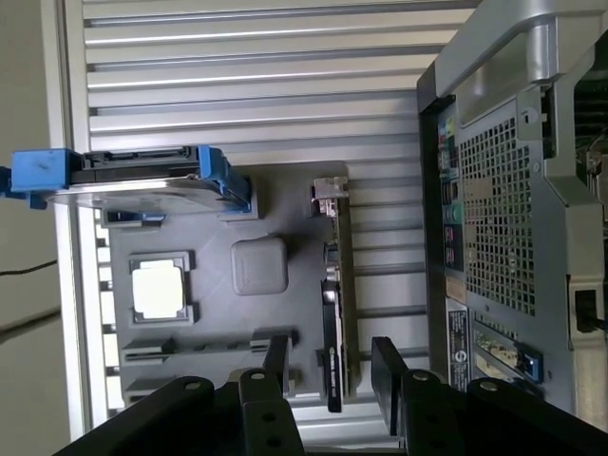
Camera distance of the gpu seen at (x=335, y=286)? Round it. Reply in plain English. In this image, the depth of the gpu seen at (x=335, y=286) is roughly 27 cm.
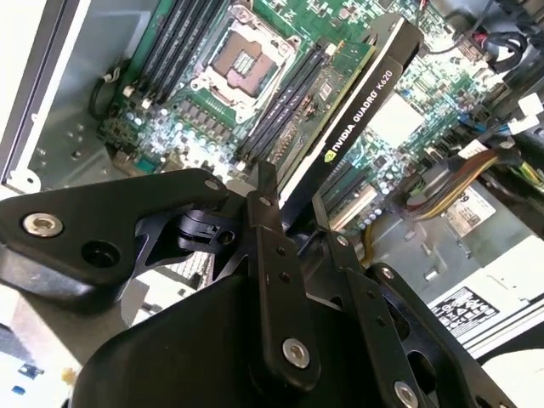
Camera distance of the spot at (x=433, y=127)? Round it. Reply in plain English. In this image, the depth of the spot at (x=433, y=127) is roughly 36 cm.
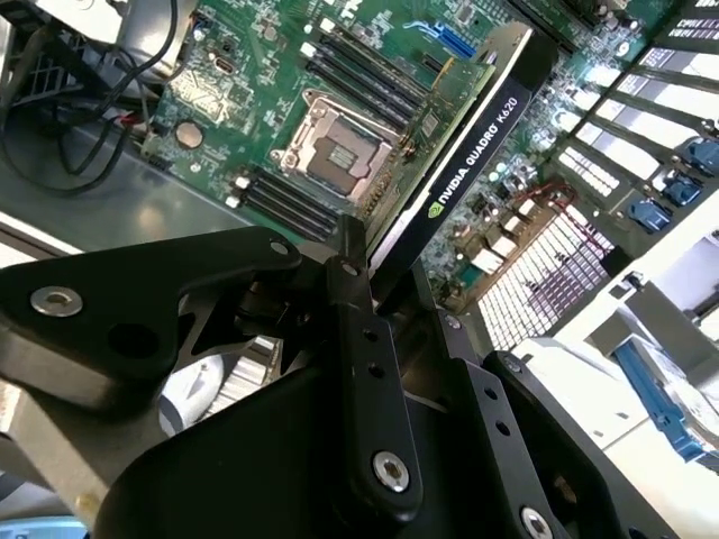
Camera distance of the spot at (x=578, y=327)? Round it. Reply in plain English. In this image, the depth of the spot at (x=578, y=327) is roughly 26 cm.
